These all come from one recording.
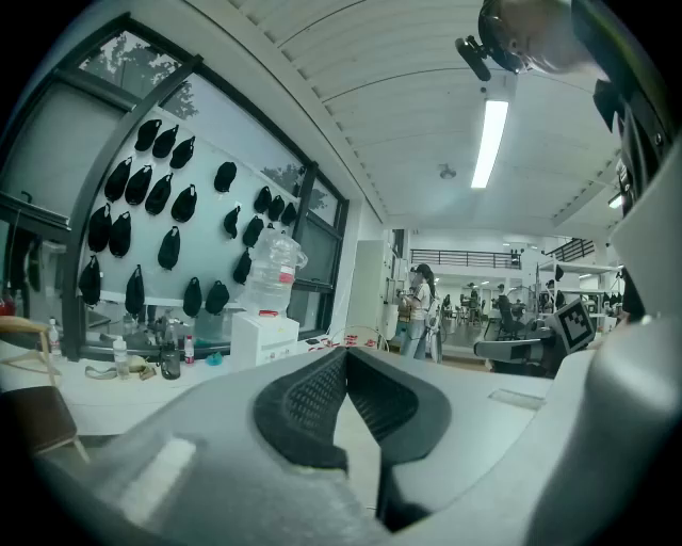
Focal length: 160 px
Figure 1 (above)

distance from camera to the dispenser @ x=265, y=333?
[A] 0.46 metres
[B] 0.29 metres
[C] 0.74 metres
C
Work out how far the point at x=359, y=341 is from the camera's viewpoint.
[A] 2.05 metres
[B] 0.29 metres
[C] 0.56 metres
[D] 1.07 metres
A
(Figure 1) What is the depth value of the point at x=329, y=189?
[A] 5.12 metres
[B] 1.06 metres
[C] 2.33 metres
C
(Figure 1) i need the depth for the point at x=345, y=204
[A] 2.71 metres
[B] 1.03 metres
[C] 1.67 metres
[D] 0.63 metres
A
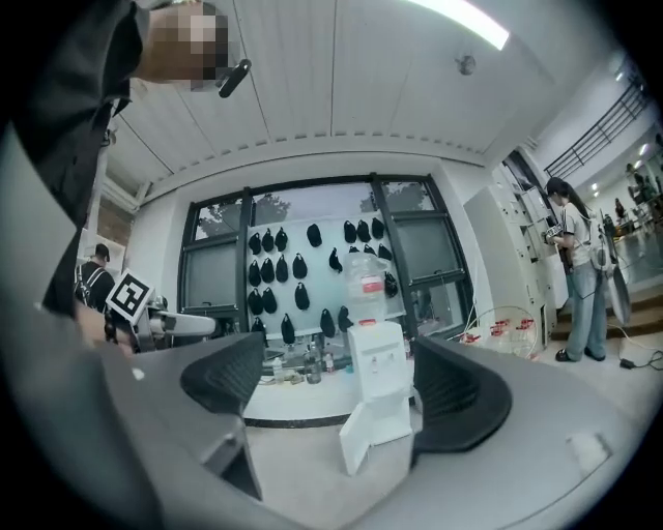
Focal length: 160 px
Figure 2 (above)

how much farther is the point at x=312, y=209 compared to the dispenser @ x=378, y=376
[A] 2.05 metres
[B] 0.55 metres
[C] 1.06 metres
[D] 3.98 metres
C
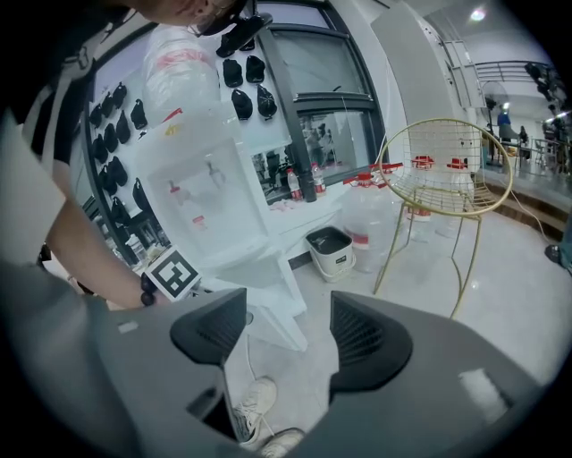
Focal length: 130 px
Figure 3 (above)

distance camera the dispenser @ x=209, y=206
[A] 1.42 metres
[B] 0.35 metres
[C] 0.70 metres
B
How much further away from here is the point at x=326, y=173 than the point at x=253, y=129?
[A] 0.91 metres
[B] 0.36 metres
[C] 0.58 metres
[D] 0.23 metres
B
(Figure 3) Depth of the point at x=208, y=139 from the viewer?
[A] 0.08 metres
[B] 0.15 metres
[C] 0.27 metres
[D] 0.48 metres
C
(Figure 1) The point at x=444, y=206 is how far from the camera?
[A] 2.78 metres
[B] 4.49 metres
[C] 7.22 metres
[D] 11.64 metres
A
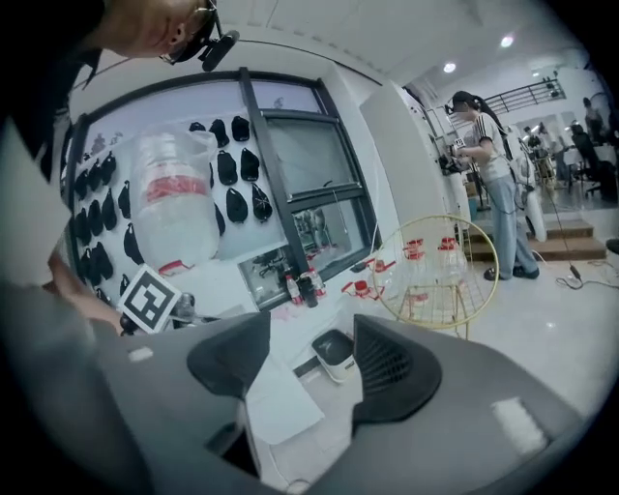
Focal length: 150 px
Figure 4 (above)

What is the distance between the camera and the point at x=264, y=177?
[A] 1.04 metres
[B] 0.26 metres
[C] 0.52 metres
A
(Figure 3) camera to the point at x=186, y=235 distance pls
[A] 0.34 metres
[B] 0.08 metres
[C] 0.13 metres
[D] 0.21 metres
A
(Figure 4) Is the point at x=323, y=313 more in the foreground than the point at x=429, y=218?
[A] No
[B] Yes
A
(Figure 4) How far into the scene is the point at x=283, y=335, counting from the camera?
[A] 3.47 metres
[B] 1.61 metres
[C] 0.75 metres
C
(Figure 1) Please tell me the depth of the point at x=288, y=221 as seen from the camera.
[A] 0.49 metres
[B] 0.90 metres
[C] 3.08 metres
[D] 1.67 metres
D
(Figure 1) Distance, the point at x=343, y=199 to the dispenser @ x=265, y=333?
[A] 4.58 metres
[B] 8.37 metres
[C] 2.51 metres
C
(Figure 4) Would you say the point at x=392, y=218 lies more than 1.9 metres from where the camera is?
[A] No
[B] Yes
A
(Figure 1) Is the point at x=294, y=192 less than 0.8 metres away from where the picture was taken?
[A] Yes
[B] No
B
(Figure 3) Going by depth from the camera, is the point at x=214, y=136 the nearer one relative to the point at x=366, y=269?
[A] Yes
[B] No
A
